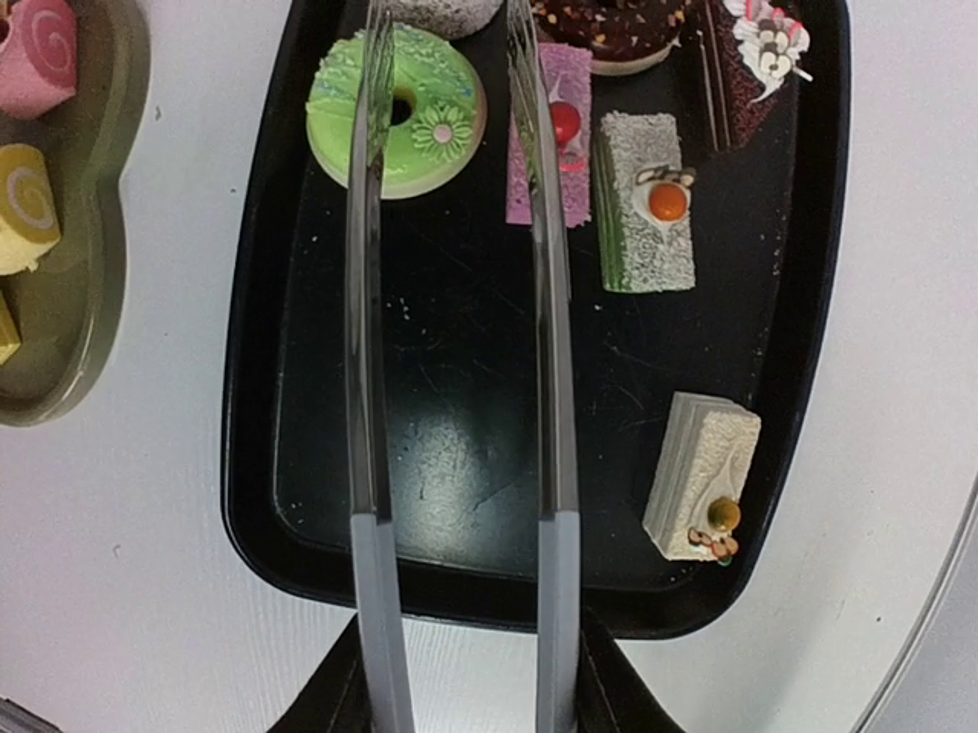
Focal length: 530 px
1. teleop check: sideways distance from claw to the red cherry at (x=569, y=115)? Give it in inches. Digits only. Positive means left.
-1.2
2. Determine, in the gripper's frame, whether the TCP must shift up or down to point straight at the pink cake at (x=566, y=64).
up
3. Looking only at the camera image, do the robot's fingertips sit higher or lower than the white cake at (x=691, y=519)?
lower
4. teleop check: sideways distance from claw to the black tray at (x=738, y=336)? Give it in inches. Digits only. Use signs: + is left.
-4.7
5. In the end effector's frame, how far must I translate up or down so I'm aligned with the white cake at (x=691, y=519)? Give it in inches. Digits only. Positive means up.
-2.1
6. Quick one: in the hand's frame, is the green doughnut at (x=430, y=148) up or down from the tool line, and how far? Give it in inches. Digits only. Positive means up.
3.1
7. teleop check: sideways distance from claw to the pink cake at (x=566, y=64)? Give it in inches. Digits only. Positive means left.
-1.3
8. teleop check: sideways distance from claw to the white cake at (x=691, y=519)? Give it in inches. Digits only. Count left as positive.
-3.4
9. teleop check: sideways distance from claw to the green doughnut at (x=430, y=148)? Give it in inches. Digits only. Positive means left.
0.6
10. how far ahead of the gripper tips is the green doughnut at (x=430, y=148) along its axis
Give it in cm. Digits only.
12.5
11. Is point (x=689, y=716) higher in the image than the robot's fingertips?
no
